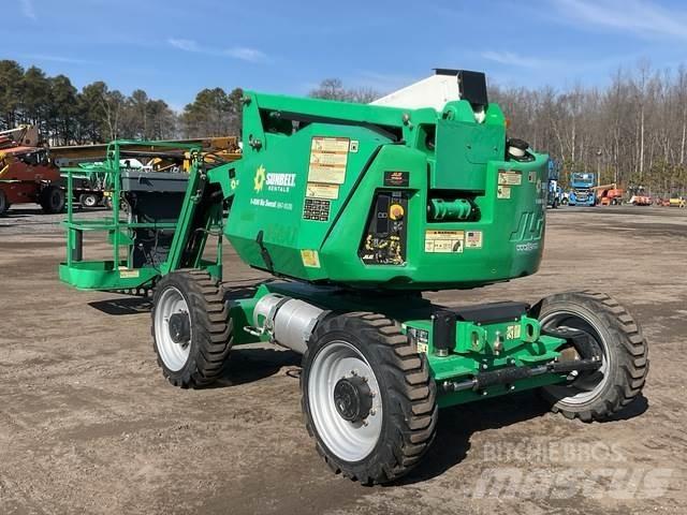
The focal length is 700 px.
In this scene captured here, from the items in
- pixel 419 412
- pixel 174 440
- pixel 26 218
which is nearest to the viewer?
pixel 419 412

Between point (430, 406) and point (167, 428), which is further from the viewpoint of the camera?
point (167, 428)

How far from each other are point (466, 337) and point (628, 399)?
141 centimetres

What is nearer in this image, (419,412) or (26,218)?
(419,412)

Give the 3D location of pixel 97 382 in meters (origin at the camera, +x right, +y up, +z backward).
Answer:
(-2.16, -1.09, -6.13)

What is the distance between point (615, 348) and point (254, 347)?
150 inches

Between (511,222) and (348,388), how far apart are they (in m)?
1.60

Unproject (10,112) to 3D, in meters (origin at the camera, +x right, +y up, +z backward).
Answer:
(-32.86, 14.34, -69.06)

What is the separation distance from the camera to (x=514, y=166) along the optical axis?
4.75 meters

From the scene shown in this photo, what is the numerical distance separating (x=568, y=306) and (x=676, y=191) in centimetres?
7854

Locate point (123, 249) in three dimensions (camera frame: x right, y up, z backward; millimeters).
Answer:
(-4551, 167, -14523)

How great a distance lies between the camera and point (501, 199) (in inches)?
185

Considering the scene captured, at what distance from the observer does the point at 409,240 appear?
15.0 feet

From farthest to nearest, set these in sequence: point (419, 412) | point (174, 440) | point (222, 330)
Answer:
point (222, 330) > point (174, 440) > point (419, 412)

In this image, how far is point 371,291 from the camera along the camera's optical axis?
5301 millimetres

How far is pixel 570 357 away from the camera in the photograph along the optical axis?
5305mm

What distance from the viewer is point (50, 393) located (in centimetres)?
580

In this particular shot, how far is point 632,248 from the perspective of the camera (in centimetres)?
2011

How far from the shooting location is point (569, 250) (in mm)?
19125

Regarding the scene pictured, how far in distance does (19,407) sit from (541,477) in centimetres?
390

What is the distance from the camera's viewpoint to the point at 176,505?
3.86 m

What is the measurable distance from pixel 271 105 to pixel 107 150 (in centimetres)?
384
